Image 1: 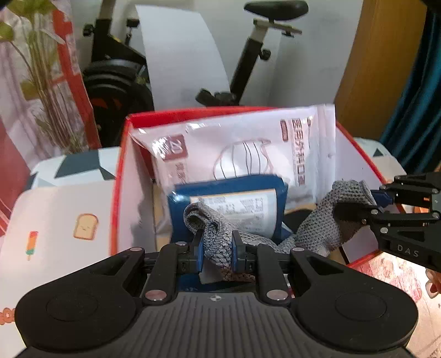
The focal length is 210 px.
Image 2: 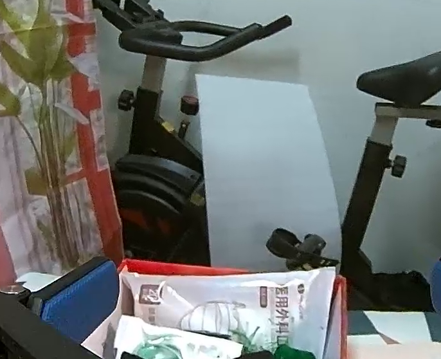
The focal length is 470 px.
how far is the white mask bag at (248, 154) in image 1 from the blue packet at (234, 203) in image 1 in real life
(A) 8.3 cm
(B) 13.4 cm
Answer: (A) 8.3 cm
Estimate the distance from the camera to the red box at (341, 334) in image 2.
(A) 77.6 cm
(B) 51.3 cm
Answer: (B) 51.3 cm
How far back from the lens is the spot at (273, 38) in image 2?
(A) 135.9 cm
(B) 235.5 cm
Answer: (A) 135.9 cm
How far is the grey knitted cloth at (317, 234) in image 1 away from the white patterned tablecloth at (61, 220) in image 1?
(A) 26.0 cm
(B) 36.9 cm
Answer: (B) 36.9 cm
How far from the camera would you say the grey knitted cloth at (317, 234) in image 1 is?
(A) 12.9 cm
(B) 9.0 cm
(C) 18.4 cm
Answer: (C) 18.4 cm
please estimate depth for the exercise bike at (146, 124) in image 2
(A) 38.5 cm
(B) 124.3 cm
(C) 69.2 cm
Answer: (B) 124.3 cm
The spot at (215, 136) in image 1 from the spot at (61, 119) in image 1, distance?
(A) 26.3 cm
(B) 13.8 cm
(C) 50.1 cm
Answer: (C) 50.1 cm
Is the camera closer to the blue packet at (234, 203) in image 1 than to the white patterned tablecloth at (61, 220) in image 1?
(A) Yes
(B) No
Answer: (A) Yes
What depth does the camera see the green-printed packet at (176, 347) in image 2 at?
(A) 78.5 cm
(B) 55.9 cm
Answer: (B) 55.9 cm
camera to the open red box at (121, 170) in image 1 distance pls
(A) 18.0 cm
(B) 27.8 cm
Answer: (A) 18.0 cm
